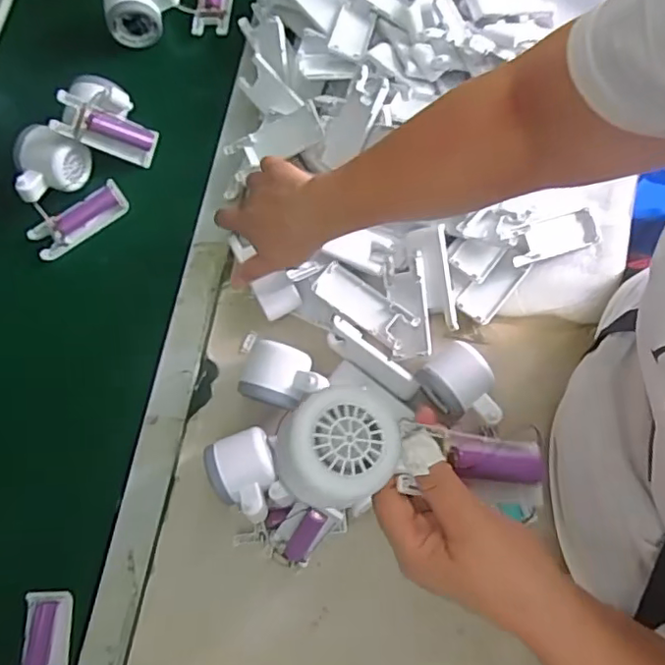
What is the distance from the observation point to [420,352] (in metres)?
0.556

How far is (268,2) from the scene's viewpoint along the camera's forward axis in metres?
0.672

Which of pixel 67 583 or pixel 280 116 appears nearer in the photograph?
pixel 67 583

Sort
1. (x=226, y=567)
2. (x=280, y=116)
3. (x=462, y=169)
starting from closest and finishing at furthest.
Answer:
(x=462, y=169)
(x=226, y=567)
(x=280, y=116)

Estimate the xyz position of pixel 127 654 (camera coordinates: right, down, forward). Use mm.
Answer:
(-179, 283, 519)

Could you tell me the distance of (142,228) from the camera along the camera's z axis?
2.127ft

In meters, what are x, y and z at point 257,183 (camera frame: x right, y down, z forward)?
(-0.066, -0.133, 0.529)

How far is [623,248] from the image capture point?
0.578 meters

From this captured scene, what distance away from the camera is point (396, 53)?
60.7 centimetres

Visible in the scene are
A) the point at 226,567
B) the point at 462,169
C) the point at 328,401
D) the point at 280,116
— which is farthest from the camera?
the point at 280,116

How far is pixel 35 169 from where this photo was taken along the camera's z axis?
0.617m

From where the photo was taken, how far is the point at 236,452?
20.92 inches

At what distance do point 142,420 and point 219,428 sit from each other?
0.078m

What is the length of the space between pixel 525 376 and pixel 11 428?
1.577 feet

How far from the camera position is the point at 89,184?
646 mm

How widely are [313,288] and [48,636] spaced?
39.0 cm

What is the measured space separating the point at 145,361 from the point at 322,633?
1.014 feet

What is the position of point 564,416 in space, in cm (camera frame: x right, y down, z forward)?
(17.6, 6.4, 43.4)

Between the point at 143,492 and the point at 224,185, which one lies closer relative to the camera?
the point at 143,492

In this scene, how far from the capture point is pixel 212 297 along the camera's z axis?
608 mm

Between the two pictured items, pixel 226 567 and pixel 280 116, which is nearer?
pixel 226 567

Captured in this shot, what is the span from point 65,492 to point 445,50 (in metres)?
0.552

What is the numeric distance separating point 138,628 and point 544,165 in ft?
1.648
